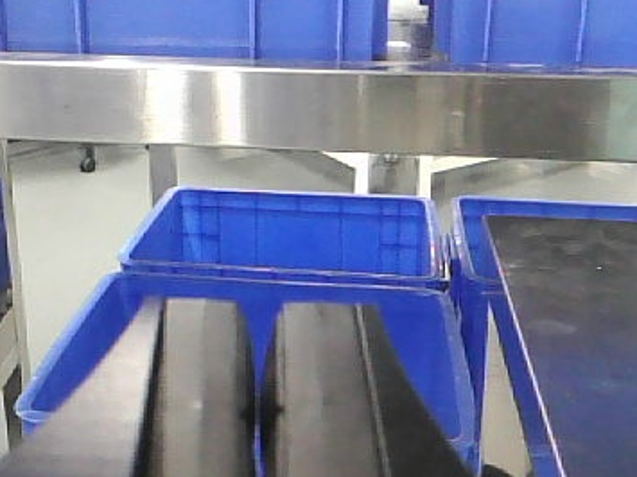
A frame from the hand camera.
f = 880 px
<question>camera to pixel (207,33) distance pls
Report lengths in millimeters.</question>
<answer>655 mm</answer>
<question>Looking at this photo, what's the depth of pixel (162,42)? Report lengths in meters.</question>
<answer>0.660 m</answer>
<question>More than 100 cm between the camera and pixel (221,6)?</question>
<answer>no</answer>
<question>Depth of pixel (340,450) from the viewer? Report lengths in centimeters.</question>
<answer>8.7 cm</answer>
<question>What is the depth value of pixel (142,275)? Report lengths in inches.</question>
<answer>42.5 in</answer>
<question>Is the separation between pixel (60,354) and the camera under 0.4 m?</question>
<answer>no</answer>
